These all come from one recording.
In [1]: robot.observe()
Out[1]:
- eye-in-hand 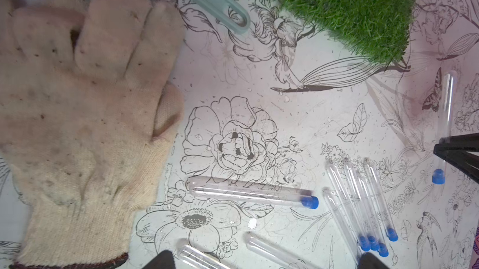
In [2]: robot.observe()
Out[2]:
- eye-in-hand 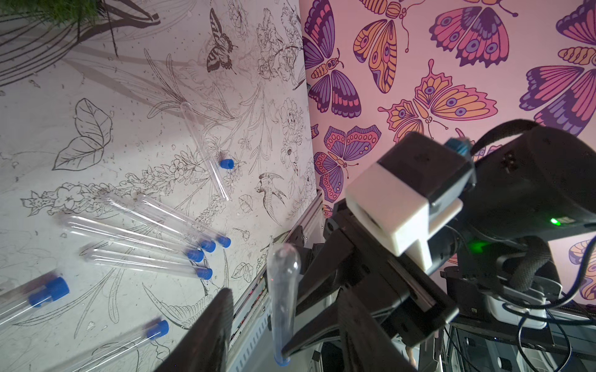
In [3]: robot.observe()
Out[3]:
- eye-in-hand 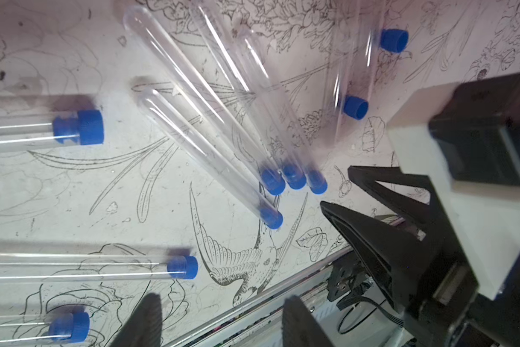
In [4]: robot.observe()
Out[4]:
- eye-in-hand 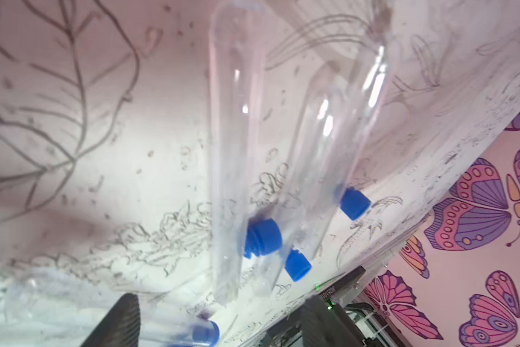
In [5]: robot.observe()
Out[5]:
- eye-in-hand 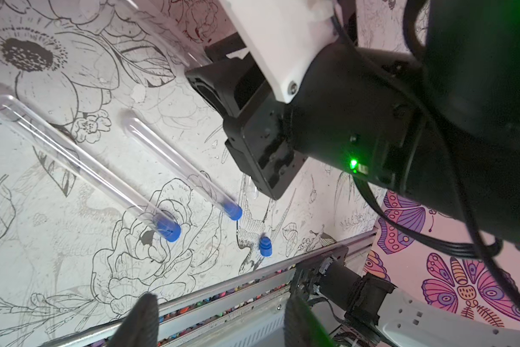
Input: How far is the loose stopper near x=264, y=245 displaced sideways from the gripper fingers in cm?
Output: Right by 5.1cm.
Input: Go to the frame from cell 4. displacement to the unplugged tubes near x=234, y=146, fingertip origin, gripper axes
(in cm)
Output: Right by 0.3cm; up by 4.3cm; forward by 2.9cm.
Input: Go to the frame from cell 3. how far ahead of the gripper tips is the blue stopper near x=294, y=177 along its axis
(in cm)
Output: About 13.6cm.
